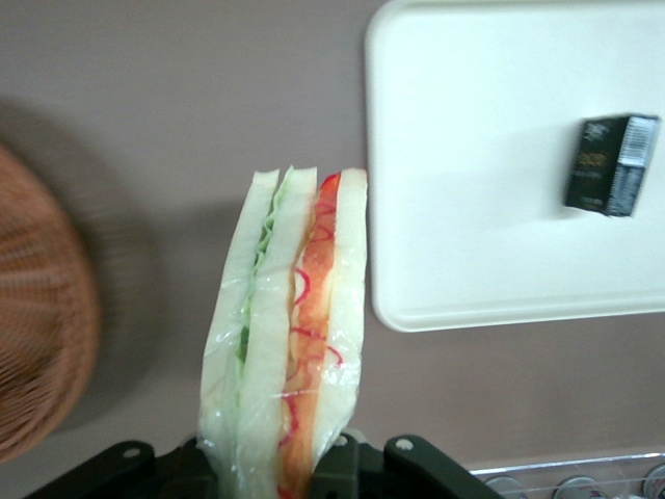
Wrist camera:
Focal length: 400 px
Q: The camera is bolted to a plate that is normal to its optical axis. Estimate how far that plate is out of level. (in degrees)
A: approximately 14 deg
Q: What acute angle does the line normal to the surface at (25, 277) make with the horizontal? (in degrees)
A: approximately 86 deg
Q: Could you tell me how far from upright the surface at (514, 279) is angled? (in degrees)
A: approximately 89 deg
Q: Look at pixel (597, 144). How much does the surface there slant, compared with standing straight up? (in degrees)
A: approximately 2 deg
